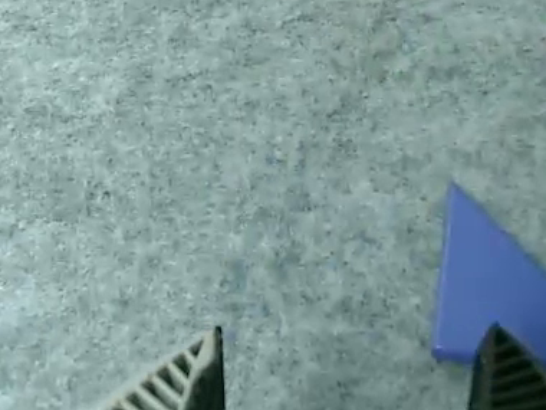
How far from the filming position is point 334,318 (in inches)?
6.13

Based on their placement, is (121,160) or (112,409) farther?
(121,160)

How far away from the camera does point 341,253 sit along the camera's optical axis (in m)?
0.162

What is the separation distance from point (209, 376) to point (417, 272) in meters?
0.067

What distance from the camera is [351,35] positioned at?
188 millimetres

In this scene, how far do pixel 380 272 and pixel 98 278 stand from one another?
0.074m

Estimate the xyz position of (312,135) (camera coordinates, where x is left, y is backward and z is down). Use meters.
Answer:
(-0.011, -0.177, -0.019)

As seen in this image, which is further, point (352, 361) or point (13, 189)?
point (13, 189)

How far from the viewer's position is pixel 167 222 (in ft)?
0.574

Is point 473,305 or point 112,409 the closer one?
point 112,409

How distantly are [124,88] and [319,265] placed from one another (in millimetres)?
83

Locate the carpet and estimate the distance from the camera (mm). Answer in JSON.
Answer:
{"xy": [122, 105], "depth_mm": 194}

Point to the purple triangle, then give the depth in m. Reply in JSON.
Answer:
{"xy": [487, 285], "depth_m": 0.143}

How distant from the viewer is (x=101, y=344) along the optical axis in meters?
0.166

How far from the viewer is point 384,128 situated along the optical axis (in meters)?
0.174

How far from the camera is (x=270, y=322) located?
0.158 metres

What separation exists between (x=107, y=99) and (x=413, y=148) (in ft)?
0.300

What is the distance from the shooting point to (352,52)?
0.185 metres

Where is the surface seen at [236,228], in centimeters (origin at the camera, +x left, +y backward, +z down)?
(1.0, -17.0, 0.6)
